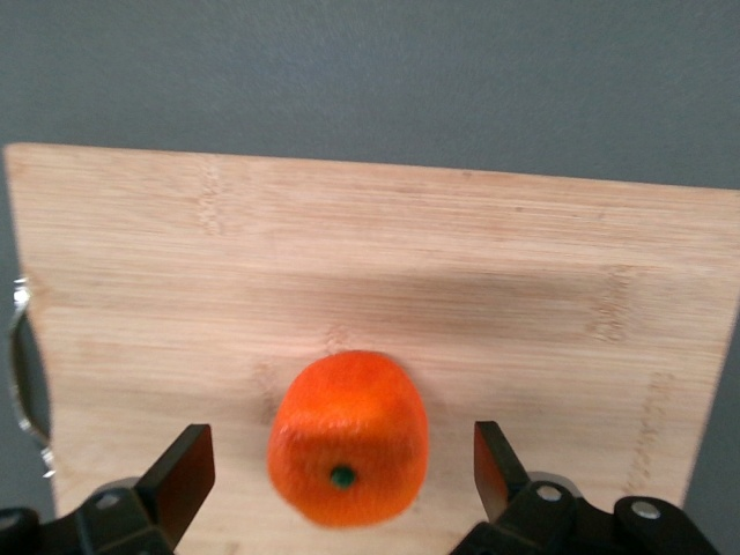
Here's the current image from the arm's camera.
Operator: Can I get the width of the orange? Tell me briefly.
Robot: Edge to edge, the orange spans 64mm.
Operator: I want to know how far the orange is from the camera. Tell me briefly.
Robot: The z-distance from the camera to the orange is 165mm.
